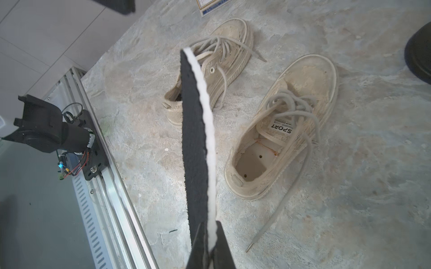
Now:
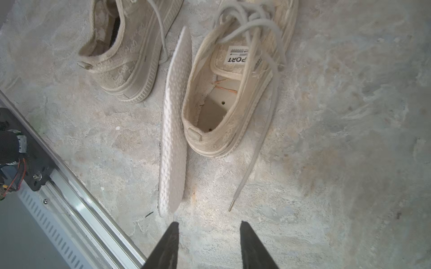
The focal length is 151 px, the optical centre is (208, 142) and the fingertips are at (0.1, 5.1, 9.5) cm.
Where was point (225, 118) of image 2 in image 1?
[264, 174]
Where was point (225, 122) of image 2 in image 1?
[263, 177]
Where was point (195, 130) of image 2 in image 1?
[239, 177]
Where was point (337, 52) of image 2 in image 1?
[367, 141]
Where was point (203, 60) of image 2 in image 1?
[254, 125]
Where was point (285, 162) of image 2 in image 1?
[306, 223]
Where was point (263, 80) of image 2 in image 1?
[298, 149]
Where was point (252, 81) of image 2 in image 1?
[290, 150]
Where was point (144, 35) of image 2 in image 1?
[210, 91]
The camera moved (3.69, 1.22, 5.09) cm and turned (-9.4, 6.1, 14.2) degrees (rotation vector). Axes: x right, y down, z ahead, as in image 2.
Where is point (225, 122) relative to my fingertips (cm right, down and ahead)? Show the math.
Same point in image 1: (263, 177)
Lens distortion: small
Corrected for the turn = (263, 177) rotated by (9.4, -6.1, -14.2) degrees = (248, 139)
Parallax in x = 248 - 225 = 23 px
Pixels from centre = 248 - 208 = 40 px
Depth = (focal length * move right - pixels from centre * move ahead) / parallax = (151 * 3.69 - 40 * 5.09) / 23 = (557.19 - 203.6) / 23 = 353.59 / 23 = 15.4 cm
Right of the camera = (x - centre x) * depth / focal length = (225 - 208) * 15.4 / 151 = 1.7 cm
Down from the camera = (y - centre y) * depth / focal length = (122 - 142) * 15.4 / 151 = -2.0 cm
From the fingertips = (right, down, depth) - fingertips = (1.7, -2.0, 15.4) - (0.1, 5.1, 9.5) = (1.6, -7.1, 5.9) cm
Between the fingers? no
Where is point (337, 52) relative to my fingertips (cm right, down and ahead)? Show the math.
Same point in image 1: (367, 141)
Lens distortion: small, but non-square pixels can throw off triangulation
Depth by eye ≈ 20.1 cm
Right of the camera ≈ 17.2 cm
Down from the camera ≈ -11.2 cm
From the fingertips = (right, down, depth) - fingertips = (17.2, -11.2, 20.1) - (0.1, 5.1, 9.5) = (17.1, -16.3, 10.6) cm
Between the fingers? no
